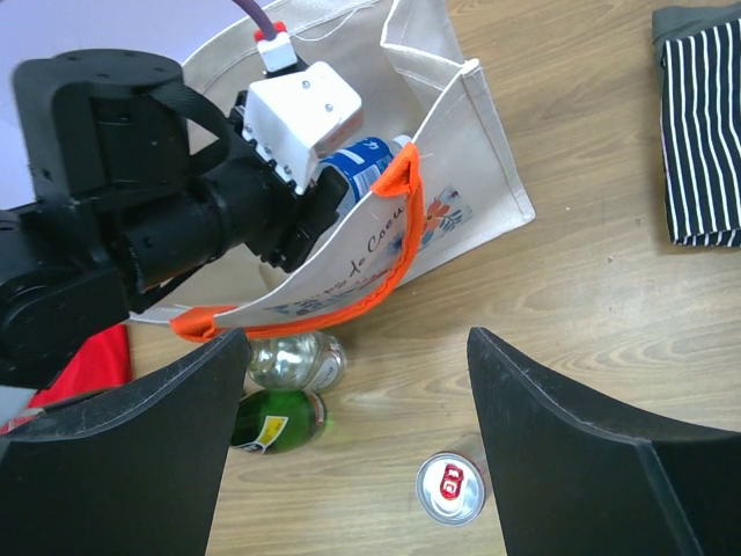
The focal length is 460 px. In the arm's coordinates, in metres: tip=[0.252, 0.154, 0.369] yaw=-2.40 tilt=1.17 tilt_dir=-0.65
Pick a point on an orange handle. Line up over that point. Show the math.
Orange handle: pixel (193, 324)
Spot straight below the gripper: (502, 381)
Gap right in the image ≈ -0.176 m
Gap up in the image ≈ 0.035 m
Image right, in the arm's axes = (cos(yaw), sin(yaw)) = (cos(-2.40), sin(-2.40)) = (-0.737, -0.675)
Image up, in the arm's axes = (-sin(yaw), cos(yaw)) = (0.675, -0.737)
Move = gap right · image right + gap up · image up = -0.176 · (-0.737, -0.675) + 0.035 · (0.675, -0.737) = (0.153, 0.093) m
Goal = tip + move = (0.252, 0.154) + (0.153, 0.093) = (0.405, 0.247) m
Distance to move = √(0.153² + 0.093²) = 0.179 m
Lined up to begin with (within 0.02 m)? 0.179 ≥ 0.02, so no
